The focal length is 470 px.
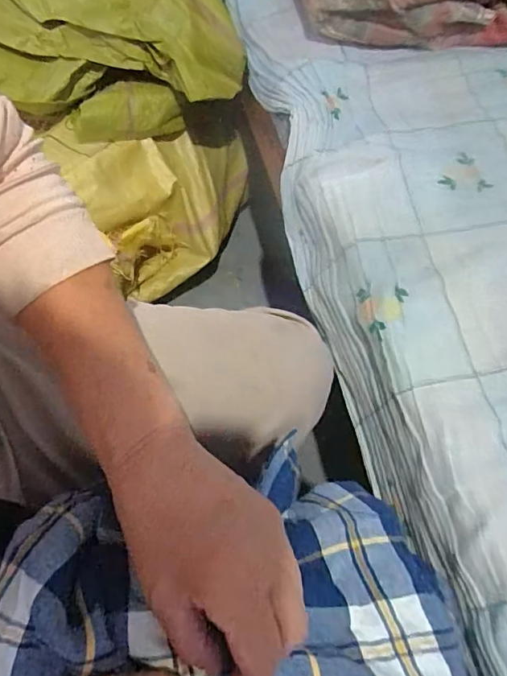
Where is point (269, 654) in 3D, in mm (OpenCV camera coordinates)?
(4, 134, 230)

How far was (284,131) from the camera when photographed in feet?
1.98

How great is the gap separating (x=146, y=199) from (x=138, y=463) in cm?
56.7

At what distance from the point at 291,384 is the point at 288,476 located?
67 mm

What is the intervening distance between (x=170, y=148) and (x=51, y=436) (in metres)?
0.56

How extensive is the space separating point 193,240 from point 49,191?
0.56 m

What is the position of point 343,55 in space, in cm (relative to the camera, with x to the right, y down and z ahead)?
(12.1, -38.6, 60.8)

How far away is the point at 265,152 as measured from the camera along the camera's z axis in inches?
28.45

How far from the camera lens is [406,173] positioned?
530 mm

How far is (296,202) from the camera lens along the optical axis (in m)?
0.54

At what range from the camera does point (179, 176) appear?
783 millimetres

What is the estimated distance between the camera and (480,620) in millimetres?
383

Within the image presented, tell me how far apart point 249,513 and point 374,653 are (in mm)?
143

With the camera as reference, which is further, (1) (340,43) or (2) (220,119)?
(2) (220,119)

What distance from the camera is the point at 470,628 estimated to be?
1.286ft

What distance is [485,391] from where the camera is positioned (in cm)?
42.3

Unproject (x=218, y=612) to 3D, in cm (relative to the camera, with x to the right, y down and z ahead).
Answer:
(-1.7, 11.4, 22.0)

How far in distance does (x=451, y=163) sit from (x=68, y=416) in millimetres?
480

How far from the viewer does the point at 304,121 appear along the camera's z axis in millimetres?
558

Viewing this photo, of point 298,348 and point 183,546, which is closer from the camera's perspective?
point 183,546

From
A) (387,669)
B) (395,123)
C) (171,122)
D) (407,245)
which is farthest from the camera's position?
(171,122)

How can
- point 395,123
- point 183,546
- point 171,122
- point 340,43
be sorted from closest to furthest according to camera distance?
point 183,546 → point 395,123 → point 340,43 → point 171,122

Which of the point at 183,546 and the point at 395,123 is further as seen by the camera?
the point at 395,123
